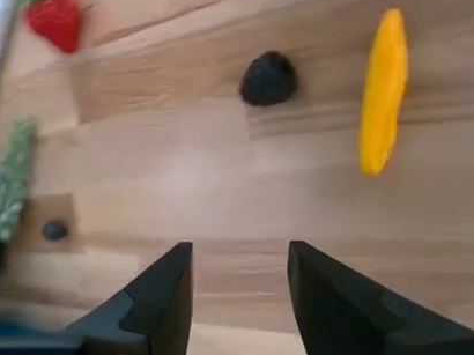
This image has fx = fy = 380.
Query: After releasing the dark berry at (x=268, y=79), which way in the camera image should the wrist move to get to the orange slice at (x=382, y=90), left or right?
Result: Right
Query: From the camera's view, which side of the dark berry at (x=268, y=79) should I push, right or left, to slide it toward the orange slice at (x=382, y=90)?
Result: Left
